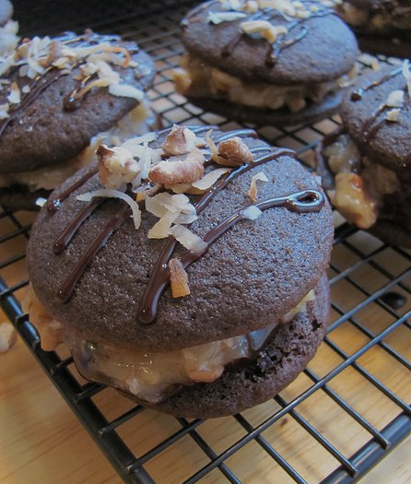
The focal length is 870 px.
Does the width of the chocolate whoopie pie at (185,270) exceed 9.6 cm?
Nope.

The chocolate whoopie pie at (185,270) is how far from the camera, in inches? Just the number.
7.9

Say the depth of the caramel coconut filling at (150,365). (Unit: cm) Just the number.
20.7

